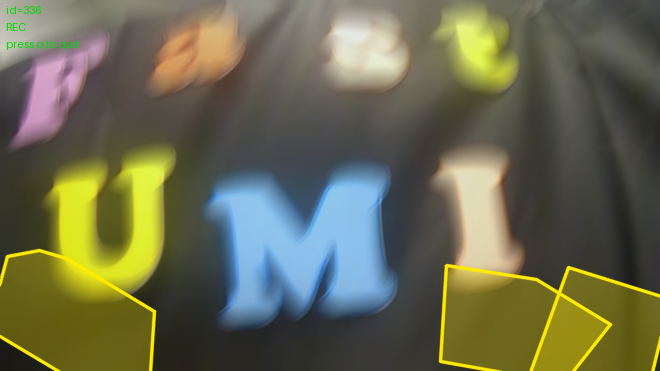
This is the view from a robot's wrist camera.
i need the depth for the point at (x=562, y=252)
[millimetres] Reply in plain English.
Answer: Somewhere near 676 mm.
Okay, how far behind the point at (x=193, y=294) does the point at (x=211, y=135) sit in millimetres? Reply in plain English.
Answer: About 104 mm.
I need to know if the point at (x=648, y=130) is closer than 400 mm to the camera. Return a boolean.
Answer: false
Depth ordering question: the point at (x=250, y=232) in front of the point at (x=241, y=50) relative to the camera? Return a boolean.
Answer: true
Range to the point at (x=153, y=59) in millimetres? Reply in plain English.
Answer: Somewhere near 748 mm.
